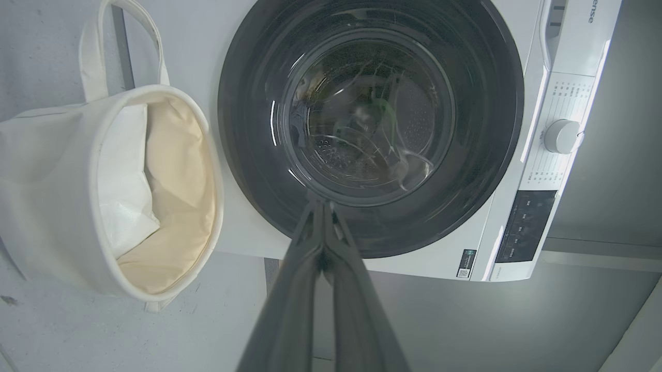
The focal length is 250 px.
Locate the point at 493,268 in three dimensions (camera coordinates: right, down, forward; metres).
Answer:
(0.320, 0.172, 0.488)

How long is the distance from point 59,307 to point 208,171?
0.403 metres

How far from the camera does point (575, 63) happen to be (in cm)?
37.2

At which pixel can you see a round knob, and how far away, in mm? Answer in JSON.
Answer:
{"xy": [560, 137], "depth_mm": 395}

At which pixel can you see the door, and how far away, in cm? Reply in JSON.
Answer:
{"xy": [485, 103], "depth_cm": 39.1}

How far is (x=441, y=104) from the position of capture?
1.376 ft

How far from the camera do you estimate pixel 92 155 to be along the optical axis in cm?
22.7

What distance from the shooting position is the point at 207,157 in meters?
0.402

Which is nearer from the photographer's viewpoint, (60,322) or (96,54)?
(96,54)

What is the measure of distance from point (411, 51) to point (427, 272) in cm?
40.0

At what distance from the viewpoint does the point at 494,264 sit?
19.14 inches

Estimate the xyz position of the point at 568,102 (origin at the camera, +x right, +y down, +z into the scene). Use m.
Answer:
(0.387, -0.128, 0.392)

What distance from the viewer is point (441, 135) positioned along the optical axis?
0.433 metres

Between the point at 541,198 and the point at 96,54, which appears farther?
the point at 541,198

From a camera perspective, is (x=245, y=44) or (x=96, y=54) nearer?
(x=96, y=54)

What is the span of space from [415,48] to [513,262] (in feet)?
1.444

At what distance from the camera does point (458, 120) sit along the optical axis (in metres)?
0.411

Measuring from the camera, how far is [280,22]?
0.377 m

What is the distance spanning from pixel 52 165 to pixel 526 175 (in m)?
0.651
